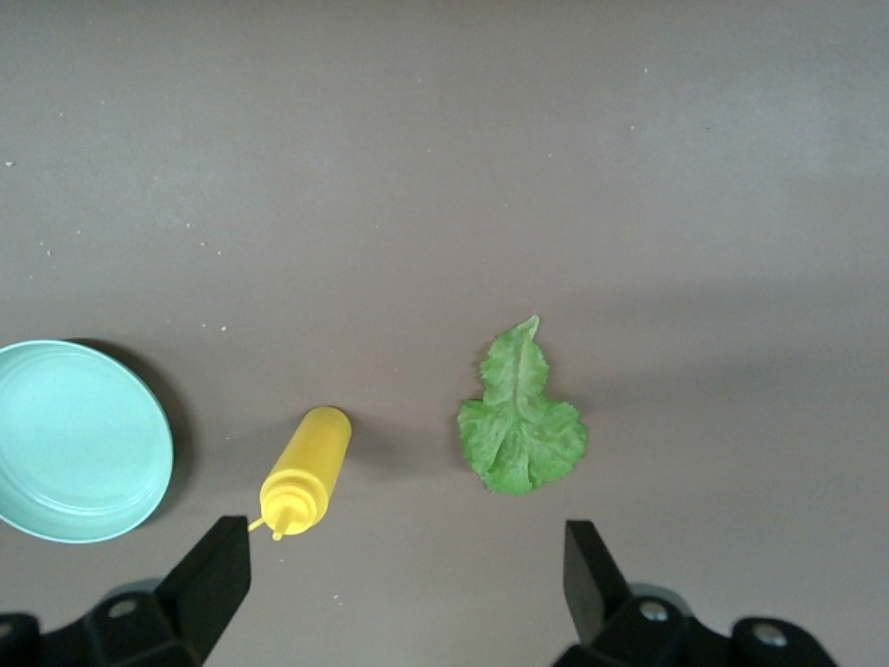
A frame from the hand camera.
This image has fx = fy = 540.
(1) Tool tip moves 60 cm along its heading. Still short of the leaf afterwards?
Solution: nope
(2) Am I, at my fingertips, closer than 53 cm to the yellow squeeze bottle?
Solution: yep
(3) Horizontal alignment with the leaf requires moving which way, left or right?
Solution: Right!
